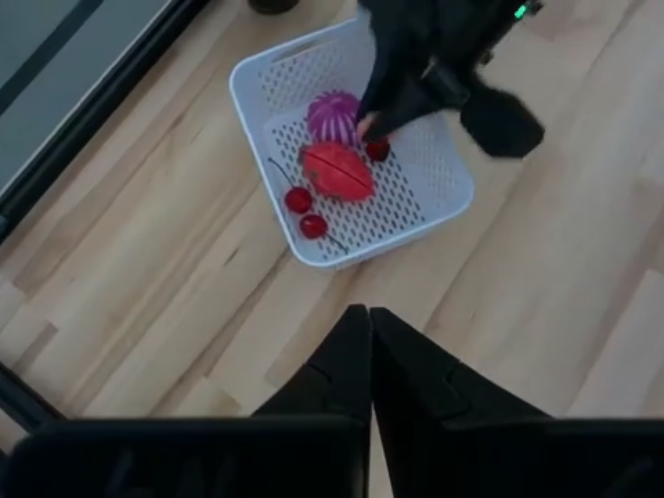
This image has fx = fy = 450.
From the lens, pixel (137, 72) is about 18 inches away.
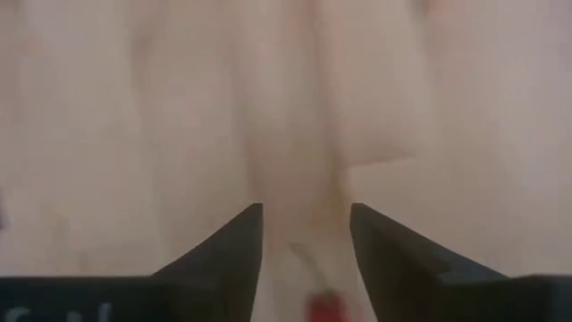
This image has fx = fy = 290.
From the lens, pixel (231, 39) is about 5 inches away.
